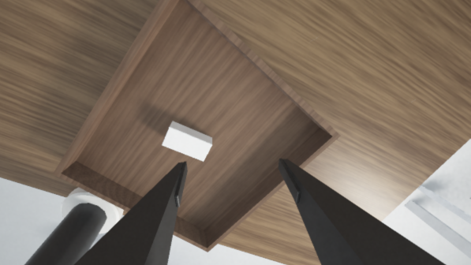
Is the block at [188, 141] left or right of the robot hand?
Options: left | right
-> left
How far is the tray at [203, 101] displaced sideways from the gripper fingers?
Options: 3.0 centimetres to the right | 3.0 centimetres to the left
-> 3.0 centimetres to the left
Would the gripper have to move left or right to meet point [366, 8]?
Options: left | right
-> right
aligned with point [261, 101] within 3.1 centimetres?
Options: Yes | No
-> No
Operator check: point [363, 136] left or right of TCP?
Options: left | right
-> right
